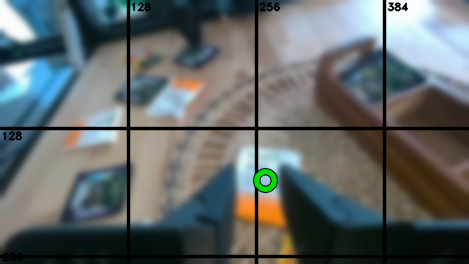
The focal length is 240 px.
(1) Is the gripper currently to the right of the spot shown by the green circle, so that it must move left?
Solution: no
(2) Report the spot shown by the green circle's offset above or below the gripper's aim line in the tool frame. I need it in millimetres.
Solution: down: 72 millimeters
